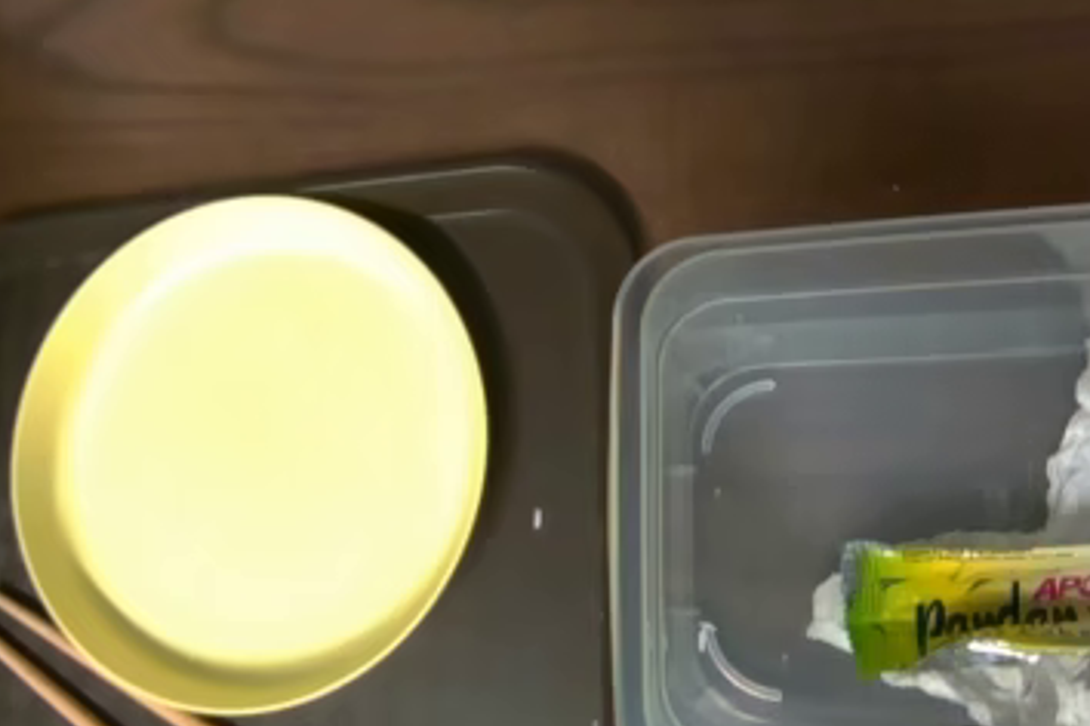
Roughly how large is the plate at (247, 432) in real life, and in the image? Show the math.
Actual span ≈ 18.7 cm
Edge pixels: (249, 198), (249, 712)
Apparent span = 712 - 198 = 514 px
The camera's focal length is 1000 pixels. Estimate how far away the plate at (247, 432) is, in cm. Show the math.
Depth = focal length × actual span / apparent span = 1000 × 18.7 / 514 = 36.4 cm
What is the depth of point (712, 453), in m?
0.33
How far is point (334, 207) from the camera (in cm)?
38.1
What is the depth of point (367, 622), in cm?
35.0
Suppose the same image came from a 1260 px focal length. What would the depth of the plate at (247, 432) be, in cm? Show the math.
Depth = focal length × actual span / apparent span = 1260 × 18.7 / 514 = 45.8 cm
